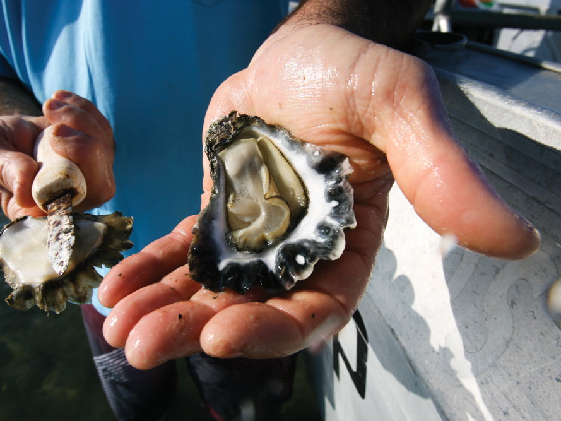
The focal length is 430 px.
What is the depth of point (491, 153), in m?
0.158
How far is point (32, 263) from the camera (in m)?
0.192
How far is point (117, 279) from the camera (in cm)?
16.7
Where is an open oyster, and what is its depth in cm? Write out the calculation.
Pixel: (268, 207)
Opposite edges: (239, 291), (292, 137)
Size in the image = √((292 − 239)² + (291 − 137)²) = 163 px
Real size ≈ 6.7 cm
Distance from the camera = focal length × real size ÷ size in the image = 430 × 6.7 ÷ 163 = 17.7 cm
